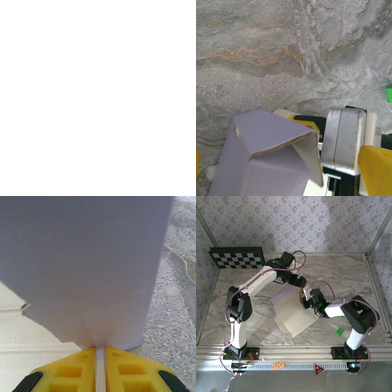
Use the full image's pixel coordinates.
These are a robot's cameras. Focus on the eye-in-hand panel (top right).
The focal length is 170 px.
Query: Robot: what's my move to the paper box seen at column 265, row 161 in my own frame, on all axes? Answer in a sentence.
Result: Getting the fingertips onto the paper box seen at column 265, row 161 requires moving 1 cm to the left, 1 cm down and 0 cm forward.
